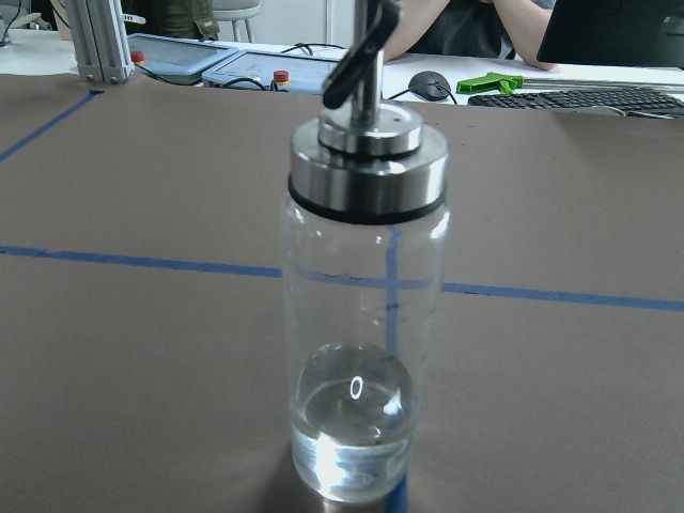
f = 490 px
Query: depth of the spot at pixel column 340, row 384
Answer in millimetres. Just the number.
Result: 181
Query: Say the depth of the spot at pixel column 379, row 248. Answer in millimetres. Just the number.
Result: 151
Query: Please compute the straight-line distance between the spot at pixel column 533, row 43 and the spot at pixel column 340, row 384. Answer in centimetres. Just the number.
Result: 125.2
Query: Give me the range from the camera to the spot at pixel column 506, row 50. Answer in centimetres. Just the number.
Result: 134.9
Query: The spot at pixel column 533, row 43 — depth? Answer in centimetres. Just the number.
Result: 119.9
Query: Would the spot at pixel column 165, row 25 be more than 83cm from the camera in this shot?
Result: yes
